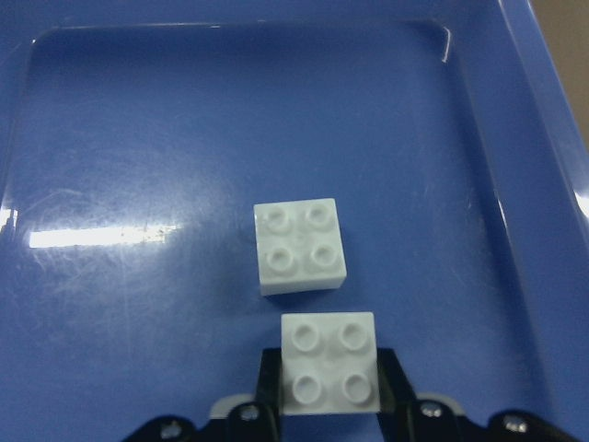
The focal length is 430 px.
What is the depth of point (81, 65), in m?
0.212
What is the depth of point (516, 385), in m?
0.164
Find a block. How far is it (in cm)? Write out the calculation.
Location: (297, 232)
Edge pixels: (295, 202), (304, 290)
Size in pixels = sqrt((304 - 295)^2 + (290 - 202)^2) = 88 px
True size: about 3.4 cm
Distance = focal length * true size / size in pixels = 430 * 3.4 / 88 = 16.6 cm
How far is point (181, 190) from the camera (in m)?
0.190
